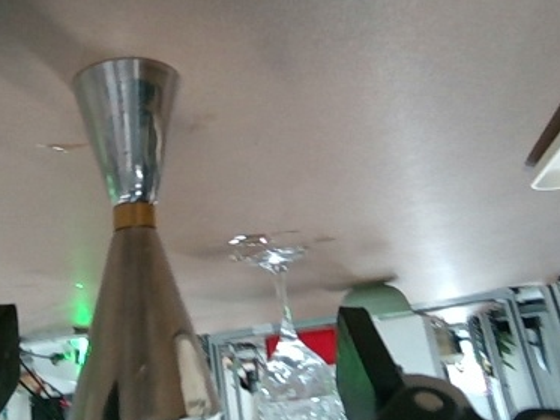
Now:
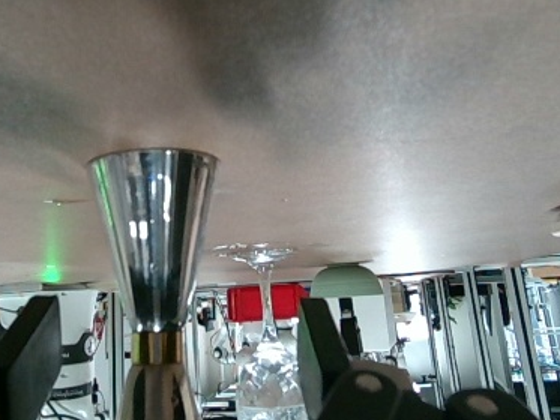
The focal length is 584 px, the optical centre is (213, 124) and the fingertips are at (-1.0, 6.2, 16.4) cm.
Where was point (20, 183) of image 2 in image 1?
[17, 115]
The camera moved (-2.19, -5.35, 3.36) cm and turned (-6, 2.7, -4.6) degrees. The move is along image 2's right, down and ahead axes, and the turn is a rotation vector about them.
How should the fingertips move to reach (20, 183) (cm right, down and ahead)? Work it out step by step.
Same point in image 1: (17, 115)
Lens distortion: small
Corrected for the turn = (17, 115) rotated by (6, -2.7, 4.6) degrees = (-12, 36)
Disparity in y = 36 - 183 = -147 px
Pixels from centre = 36 - 124 = -88 px
Depth = (focal length · move down - pixels from centre · move ahead) / disparity = (584 · (-5.35) - (-88) · 3.36) / (-147) = (-3124.4 - (-295.68)) / (-147) = -2828.72 / (-147) = 19.2 cm
Right of the camera = (x - centre x) · depth / focal length = (20 - 213) · 19.2 / 584 = -6.3 cm
Down from the camera = (y - centre y) · depth / focal length = (183 - 124) · 19.2 / 584 = 1.9 cm
Offset = (right, down, depth) - fingertips = (-6.3, 1.9, 19.2) - (-1.0, 6.2, 16.4) = (-5.3, -4.3, 2.8) cm
Between the fingers? no
